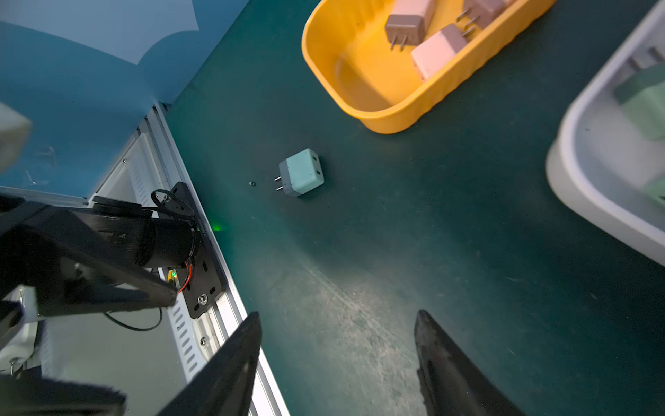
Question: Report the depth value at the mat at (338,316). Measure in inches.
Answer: 9.8 in

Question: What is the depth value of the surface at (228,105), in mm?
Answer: 392 mm

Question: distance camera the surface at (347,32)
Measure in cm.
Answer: 29.0 cm

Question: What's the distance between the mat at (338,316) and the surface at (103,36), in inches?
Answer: 20.7 in

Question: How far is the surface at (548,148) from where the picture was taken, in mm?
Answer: 202 mm

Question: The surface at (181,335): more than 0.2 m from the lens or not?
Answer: yes

